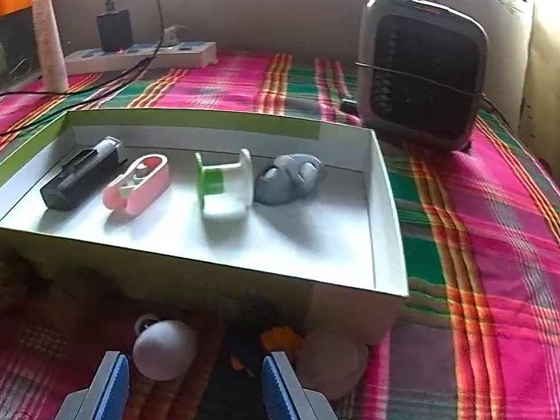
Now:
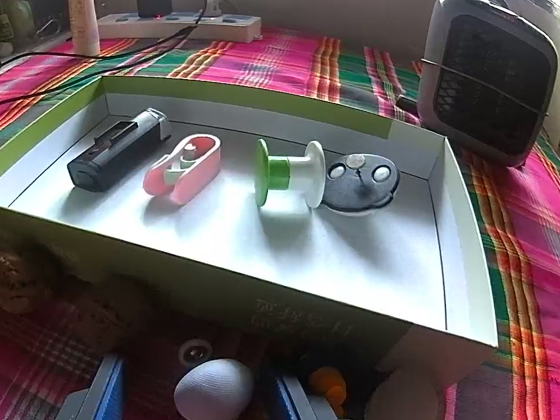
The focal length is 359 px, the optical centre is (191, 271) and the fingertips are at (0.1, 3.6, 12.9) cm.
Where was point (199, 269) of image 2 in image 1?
[154, 260]
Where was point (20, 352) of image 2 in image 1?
[4, 342]
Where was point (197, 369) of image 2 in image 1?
[147, 331]
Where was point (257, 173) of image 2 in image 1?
[197, 182]
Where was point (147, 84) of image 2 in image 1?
[106, 115]
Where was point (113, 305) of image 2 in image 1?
[81, 295]
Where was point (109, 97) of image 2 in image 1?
[75, 129]
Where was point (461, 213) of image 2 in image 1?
[383, 194]
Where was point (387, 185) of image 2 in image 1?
[311, 179]
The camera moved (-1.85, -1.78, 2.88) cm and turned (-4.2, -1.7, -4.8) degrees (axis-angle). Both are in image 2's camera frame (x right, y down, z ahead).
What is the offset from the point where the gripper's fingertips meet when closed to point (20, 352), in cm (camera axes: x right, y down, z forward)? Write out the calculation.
Same point in image 1: (4, 342)
Lens distortion: noticeable, but triangulation still works here
Without the rotation = (4, 342) rotated by (4.2, 1.7, 4.8) degrees = (15, 299)
Parallax in y = 299 − 352 = -53 px
Pixels from centre = 299 − 271 = 28 px
Depth = (focal length × move down − pixels from centre × move ahead) ÷ parallax = (359 × (-1.78) − 28 × 2.88) ÷ (-53) = (-639.02 − 80.64) ÷ (-53) = -719.66 ÷ (-53) = 13.6 cm
Right of the camera ≈ -7.2 cm
Down from the camera ≈ 3.4 cm
Offset = (right, down, depth) − fingertips = (-7.2, 3.4, 13.6) − (0.1, 3.6, 12.9) = (-7.3, -0.2, 0.7) cm
Would closing now pinch that exact spot? no
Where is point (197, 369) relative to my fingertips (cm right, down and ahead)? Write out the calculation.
Same point in image 1: (147, 331)
Lens distortion: small
Without the rotation = (147, 331) rotated by (4.2, 1.7, 4.8) degrees = (154, 301)
Parallax in y = 301 − 369 = -68 px
Pixels from centre = 301 − 271 = 30 px
Depth = (focal length × move down − pixels from centre × move ahead) ÷ parallax = (359 × (-1.78) − 30 × 2.88) ÷ (-68) = (-639.02 − 86.4) ÷ (-68) = -725.42 ÷ (-68) = 10.7 cm
Right of the camera = (x − centre x) × depth ÷ focal length = (197 − 191) × 10.7 ÷ 359 = 0.2 cm
Down from the camera = (y − centre y) × depth ÷ focal length = (369 − 271) × 10.7 ÷ 359 = 2.9 cm
Offset = (right, down, depth) − fingertips = (0.2, 2.9, 10.7) − (0.1, 3.6, 12.9) = (0.1, -0.7, -2.2) cm
Would closing now pinch that exact spot? maybe
